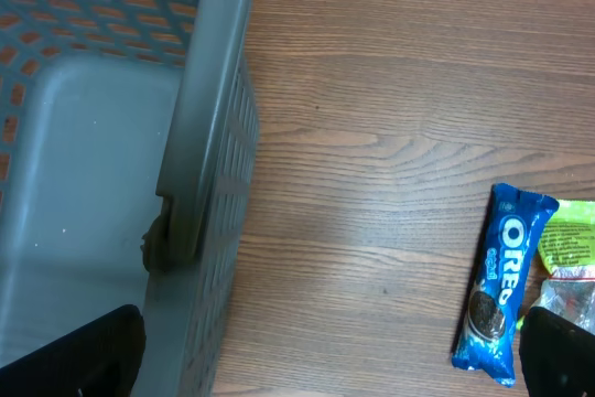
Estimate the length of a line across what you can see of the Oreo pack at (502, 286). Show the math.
Physical span ≈ 18.7 cm
Edge pixels: (482, 368), (527, 192)
Span in pixels = √((527 - 482)² + (368 - 192)²) = 182 px
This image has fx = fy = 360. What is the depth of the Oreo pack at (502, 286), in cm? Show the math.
Depth = focal length × physical span / span in pixels = 360 × 18.7 / 182 = 37.0 cm
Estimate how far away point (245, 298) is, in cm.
38.4
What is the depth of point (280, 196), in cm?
38.8
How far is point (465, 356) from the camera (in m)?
0.369
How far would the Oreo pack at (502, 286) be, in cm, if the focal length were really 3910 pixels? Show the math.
Depth = focal length × physical span / span in pixels = 3910 × 18.7 / 182 = 401.7 cm
